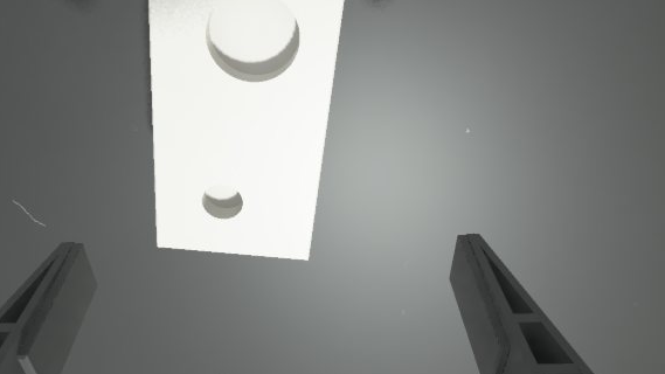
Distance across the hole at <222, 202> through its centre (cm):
1.5
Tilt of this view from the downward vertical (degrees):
32
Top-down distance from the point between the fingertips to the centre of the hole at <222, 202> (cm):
2.3
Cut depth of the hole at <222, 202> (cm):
0.7
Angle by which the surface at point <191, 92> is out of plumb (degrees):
90
